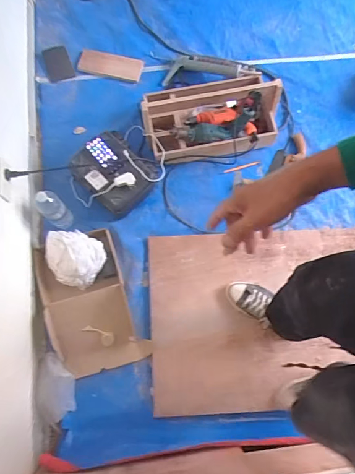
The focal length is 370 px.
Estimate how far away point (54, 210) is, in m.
1.211
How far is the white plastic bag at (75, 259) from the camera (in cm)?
123.8
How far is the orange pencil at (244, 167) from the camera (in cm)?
143.3
